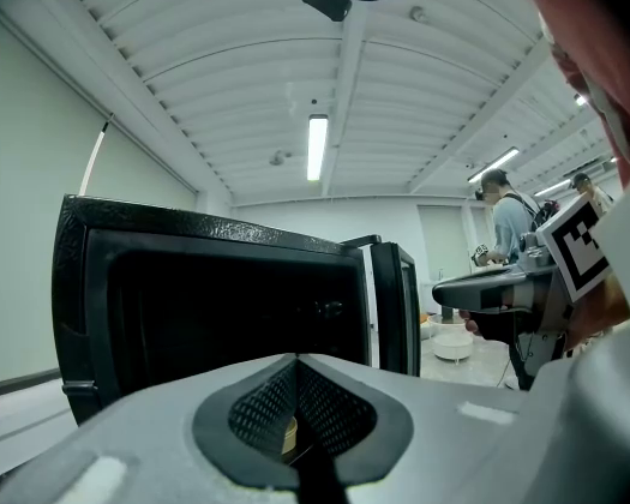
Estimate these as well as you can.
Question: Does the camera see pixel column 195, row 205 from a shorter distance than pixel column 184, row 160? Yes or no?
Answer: no

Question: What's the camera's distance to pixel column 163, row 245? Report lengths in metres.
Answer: 0.09 m

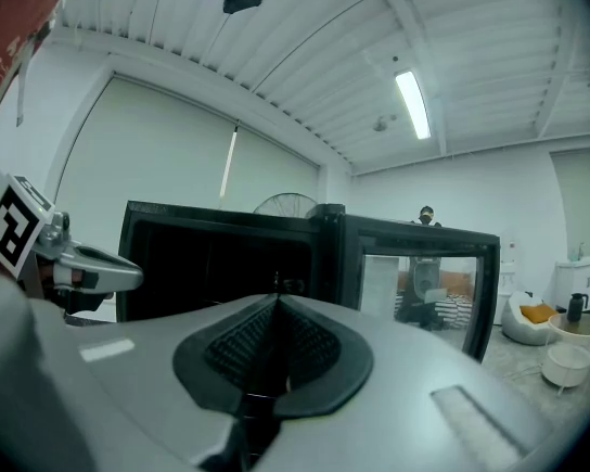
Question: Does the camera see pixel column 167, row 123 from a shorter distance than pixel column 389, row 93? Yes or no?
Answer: yes

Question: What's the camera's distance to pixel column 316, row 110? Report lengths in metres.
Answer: 1.90 m

